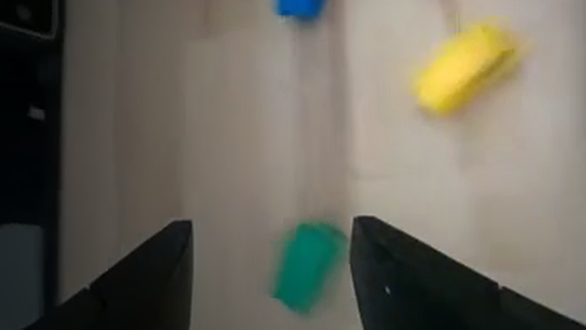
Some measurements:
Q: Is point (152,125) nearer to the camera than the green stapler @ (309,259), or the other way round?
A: green stapler @ (309,259)
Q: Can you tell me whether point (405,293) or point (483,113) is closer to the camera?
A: point (405,293)
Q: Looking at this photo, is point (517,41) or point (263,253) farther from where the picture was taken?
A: point (263,253)
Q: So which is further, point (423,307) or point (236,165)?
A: point (236,165)
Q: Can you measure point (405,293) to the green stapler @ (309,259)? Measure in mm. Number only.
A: 144
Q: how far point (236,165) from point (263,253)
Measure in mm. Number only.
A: 44
